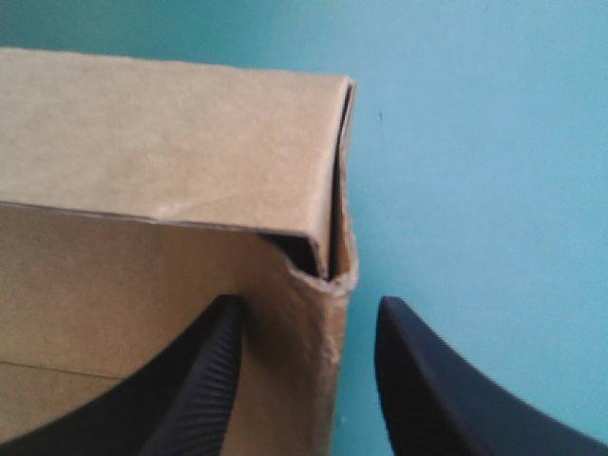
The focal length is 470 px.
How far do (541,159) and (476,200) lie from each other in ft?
0.143

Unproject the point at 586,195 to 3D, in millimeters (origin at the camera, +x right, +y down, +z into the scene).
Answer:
(158, -6, 265)

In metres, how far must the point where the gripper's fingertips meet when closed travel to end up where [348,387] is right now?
0.159

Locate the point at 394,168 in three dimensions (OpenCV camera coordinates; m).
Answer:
(0.054, -0.022, 0.274)

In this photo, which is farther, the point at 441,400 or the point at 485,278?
the point at 485,278

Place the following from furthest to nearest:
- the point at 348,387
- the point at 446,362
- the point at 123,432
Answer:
the point at 348,387
the point at 446,362
the point at 123,432

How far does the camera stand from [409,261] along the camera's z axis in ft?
0.879

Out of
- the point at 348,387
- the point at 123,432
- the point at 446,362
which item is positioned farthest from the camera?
the point at 348,387

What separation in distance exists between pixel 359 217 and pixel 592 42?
6.60 inches

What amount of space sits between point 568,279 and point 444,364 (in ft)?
0.696

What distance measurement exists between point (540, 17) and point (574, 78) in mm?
41

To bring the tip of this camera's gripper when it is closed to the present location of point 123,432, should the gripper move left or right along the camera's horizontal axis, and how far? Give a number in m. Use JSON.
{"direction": "left", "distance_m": 0.025}

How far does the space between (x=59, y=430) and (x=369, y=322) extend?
0.713 ft

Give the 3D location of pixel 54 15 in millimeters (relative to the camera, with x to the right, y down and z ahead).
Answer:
(-157, -120, 299)

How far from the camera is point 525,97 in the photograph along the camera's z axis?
10.73 inches

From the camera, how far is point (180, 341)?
0.093 metres

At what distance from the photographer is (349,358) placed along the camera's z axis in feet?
0.869

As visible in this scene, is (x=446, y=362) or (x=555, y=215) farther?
(x=555, y=215)

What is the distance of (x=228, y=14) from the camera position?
11.45 inches

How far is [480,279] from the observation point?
0.264m

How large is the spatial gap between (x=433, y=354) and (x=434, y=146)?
0.658 ft

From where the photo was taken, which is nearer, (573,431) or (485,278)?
(573,431)

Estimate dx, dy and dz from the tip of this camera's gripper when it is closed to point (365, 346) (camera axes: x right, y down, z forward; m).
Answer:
(0.034, 0.047, 0.143)

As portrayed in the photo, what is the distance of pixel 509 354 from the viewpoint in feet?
0.849

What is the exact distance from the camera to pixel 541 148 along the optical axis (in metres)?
0.269

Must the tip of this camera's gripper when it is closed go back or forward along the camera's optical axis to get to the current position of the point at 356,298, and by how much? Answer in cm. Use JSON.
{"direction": "forward", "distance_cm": 14.6}

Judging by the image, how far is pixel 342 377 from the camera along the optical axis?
26.4 cm
